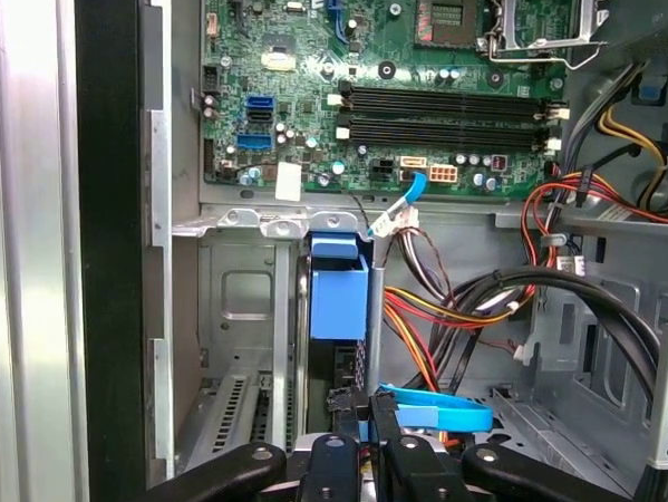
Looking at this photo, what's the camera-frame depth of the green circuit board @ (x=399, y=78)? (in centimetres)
Around 29.8 centimetres.
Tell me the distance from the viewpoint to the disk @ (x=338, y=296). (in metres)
Around 0.166 metres.
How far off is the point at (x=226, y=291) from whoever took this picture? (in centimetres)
Around 32.0 centimetres.
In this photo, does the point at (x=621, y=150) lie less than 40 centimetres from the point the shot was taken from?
Yes.
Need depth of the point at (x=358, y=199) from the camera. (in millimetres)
Around 313 millimetres.
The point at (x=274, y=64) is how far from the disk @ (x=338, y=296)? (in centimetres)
Around 19.1 centimetres.
